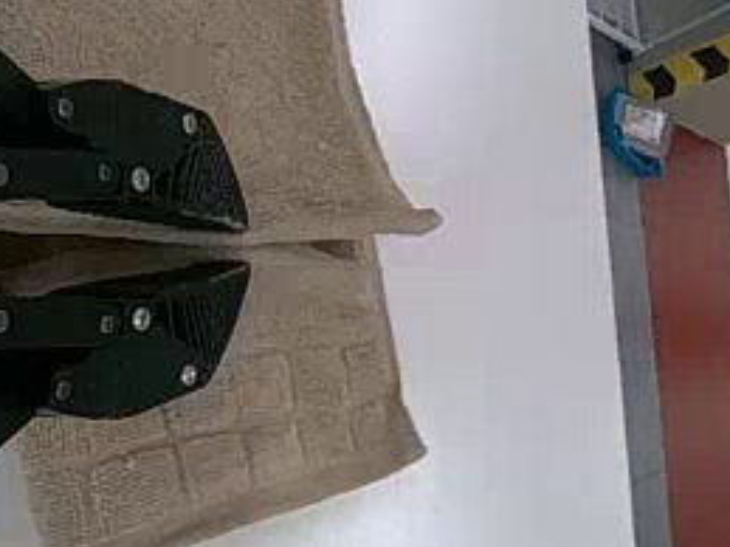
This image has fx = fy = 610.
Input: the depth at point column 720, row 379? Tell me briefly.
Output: Approximately 2.318 meters.
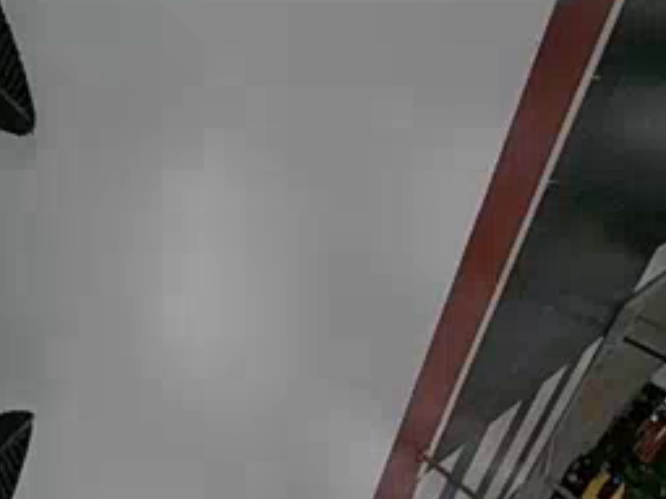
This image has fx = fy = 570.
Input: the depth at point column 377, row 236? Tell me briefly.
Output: Approximately 0.432 meters.
